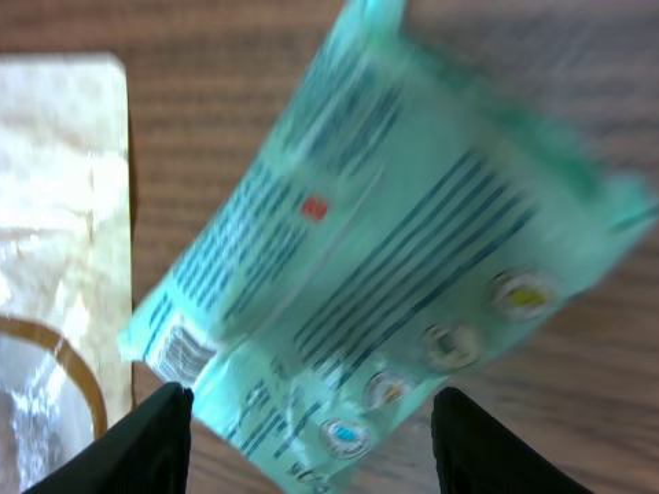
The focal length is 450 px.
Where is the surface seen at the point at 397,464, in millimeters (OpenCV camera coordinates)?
(20, 64, 131)

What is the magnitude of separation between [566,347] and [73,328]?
0.141 m

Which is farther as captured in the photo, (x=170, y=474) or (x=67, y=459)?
(x=67, y=459)

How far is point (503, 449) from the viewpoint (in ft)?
0.212

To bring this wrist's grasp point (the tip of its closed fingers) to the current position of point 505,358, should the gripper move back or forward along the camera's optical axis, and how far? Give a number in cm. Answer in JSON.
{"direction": "forward", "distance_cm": 2.2}

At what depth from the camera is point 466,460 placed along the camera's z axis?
0.075 metres

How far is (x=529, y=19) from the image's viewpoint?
100 millimetres

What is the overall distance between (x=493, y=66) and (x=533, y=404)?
8.6 cm

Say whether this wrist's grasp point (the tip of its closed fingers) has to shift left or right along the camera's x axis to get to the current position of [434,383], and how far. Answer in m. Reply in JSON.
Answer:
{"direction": "right", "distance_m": 0.028}

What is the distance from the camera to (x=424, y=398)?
0.116 metres

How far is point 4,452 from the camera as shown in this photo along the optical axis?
0.453 ft

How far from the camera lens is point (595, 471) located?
117mm

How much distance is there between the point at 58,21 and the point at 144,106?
37 mm

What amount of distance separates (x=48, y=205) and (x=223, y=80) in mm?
62

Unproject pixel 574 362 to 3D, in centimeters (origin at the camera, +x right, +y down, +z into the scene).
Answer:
(6.2, 2.9, 11.3)

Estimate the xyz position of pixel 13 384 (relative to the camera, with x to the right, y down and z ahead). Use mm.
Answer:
(-97, 42, 133)

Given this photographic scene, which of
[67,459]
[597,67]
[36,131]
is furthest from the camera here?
[67,459]

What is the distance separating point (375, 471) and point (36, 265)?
11.7cm

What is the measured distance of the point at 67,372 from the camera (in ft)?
0.454

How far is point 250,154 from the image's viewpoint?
12.3 cm

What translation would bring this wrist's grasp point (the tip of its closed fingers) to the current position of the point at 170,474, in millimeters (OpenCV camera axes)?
(-26, 6, -17)

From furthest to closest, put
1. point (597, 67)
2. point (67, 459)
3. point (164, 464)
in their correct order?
point (67, 459)
point (597, 67)
point (164, 464)

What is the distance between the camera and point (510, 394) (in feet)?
0.389

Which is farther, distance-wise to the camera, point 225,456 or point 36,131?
point 225,456

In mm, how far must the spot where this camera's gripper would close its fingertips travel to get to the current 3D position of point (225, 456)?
71

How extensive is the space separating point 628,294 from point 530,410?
0.039 metres

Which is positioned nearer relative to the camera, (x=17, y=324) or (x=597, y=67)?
(x=597, y=67)
